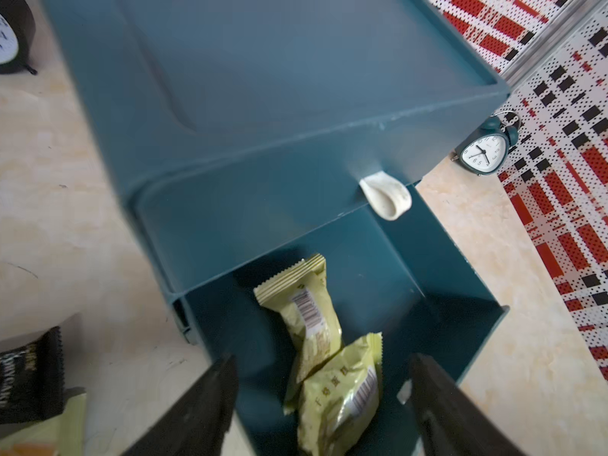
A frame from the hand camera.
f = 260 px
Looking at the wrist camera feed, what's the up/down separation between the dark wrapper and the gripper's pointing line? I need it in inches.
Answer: 2.9 inches down
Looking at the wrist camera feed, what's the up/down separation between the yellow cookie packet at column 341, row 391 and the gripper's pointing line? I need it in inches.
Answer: 2.4 inches down
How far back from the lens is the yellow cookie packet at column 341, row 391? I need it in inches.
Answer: 5.9 inches
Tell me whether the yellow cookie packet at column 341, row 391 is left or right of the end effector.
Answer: right
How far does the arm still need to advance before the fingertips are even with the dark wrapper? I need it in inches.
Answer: 1.8 inches
